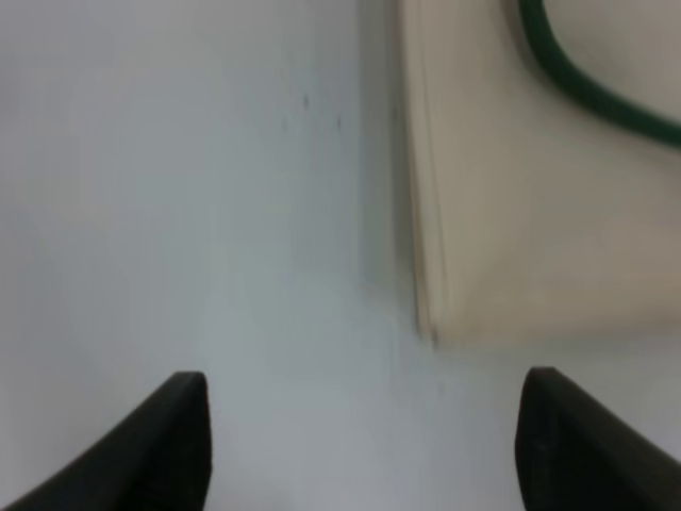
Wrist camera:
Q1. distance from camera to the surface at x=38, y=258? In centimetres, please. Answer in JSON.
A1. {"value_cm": 40}

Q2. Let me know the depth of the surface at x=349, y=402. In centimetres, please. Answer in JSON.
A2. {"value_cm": 39}

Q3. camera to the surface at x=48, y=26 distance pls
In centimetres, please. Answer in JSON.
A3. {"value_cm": 41}

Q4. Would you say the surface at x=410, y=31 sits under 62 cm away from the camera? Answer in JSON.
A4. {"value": true}

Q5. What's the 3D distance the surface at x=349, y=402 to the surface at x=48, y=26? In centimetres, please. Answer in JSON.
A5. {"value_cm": 30}

